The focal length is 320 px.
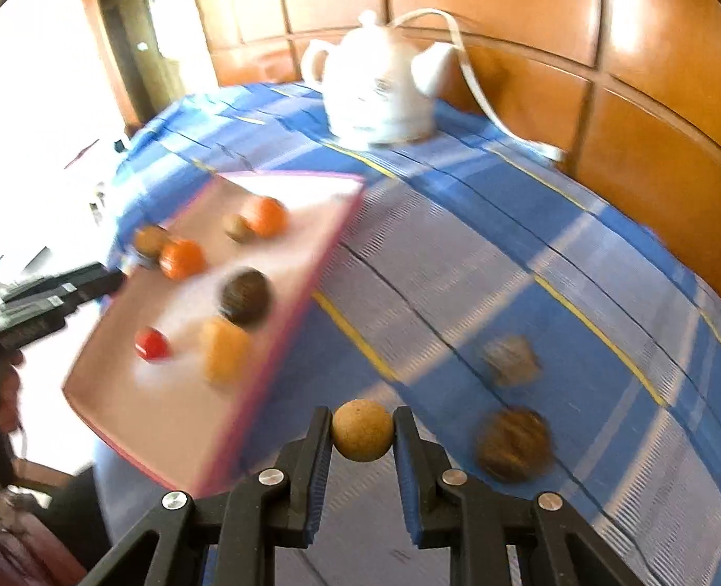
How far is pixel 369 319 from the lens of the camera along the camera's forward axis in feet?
0.757

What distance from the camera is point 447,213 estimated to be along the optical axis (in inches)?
11.80

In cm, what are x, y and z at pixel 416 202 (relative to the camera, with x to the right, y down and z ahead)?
(5.6, -9.3, 31.3)

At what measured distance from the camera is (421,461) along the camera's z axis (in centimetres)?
7.9

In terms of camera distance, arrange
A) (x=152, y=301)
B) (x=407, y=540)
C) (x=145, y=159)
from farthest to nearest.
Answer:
(x=145, y=159)
(x=152, y=301)
(x=407, y=540)

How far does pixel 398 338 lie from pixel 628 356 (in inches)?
7.69

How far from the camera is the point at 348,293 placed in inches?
9.68

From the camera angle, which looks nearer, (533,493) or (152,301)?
(533,493)

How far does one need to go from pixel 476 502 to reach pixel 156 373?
244 mm

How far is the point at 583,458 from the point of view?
0.498ft

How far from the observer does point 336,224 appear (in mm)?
255

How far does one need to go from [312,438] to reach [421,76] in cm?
40.7

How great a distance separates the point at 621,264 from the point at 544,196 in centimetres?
11.9

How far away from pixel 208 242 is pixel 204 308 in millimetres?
91

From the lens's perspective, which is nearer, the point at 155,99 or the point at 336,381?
the point at 336,381

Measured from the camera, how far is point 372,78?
12.93 inches

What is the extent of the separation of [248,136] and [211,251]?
28.7 centimetres

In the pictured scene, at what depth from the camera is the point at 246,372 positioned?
20.7 cm

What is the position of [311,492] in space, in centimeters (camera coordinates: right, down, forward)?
(-1.2, 4.9, 6.8)

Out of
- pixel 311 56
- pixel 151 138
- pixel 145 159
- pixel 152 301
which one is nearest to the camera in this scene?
pixel 152 301

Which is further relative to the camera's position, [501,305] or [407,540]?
[501,305]

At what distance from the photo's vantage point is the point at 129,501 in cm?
15.0

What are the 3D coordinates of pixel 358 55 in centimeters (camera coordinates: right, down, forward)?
(-0.3, -30.0, 32.1)
